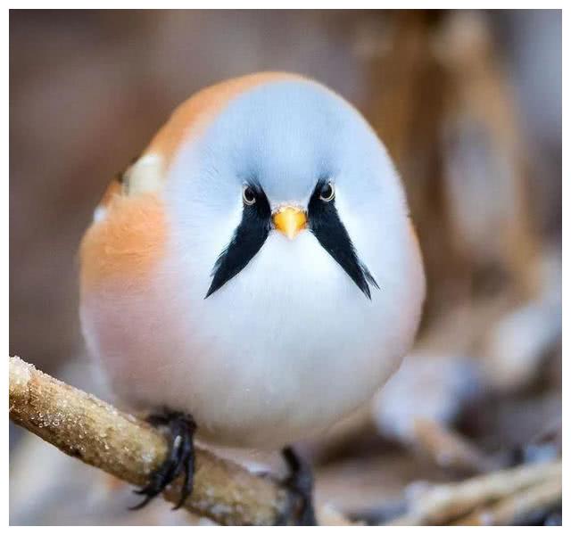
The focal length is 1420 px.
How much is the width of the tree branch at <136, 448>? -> The tree branch at <136, 448>: about 0.010 m.
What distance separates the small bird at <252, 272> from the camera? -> Its depth is about 0.234 m.
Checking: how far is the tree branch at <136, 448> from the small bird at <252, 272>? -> About 0.040 m apart.
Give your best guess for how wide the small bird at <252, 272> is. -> About 0.059 m.
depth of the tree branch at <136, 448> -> I'd say 0.248 m.
